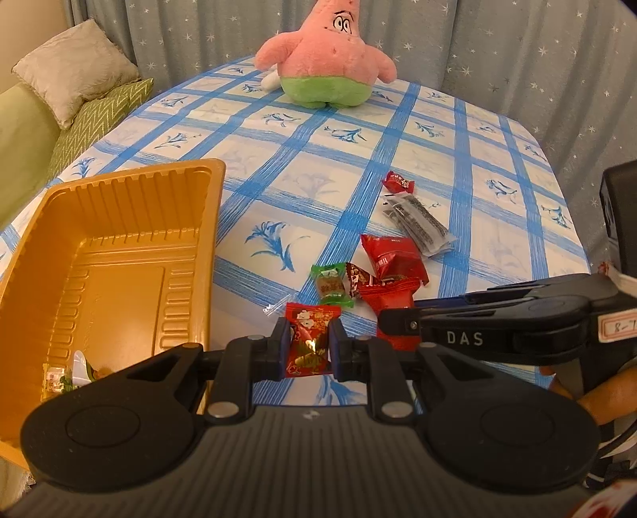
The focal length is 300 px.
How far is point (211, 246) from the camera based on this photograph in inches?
7.48

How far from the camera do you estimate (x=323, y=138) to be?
1.307 ft

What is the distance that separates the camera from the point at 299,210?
30.9 cm

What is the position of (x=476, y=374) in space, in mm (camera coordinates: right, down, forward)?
(48, 36, 72)

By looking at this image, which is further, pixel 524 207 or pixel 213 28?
pixel 213 28

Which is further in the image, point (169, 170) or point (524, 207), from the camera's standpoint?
point (524, 207)

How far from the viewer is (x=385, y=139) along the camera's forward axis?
0.410 metres

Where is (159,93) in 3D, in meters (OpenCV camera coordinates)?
(-0.622, -0.656, 0.980)

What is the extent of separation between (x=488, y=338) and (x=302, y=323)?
0.092 metres

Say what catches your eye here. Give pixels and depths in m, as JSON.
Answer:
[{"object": "gold tray", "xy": [119, 222], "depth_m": 0.264}]

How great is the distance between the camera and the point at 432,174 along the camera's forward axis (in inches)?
14.39

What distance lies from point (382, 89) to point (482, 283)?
0.491m

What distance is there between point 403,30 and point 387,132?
37.2cm

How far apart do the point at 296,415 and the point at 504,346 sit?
0.099 metres

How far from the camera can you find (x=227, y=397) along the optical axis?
0.064 meters

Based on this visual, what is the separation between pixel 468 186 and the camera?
357 millimetres

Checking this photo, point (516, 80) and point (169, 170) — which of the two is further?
point (516, 80)

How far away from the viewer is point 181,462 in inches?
1.63
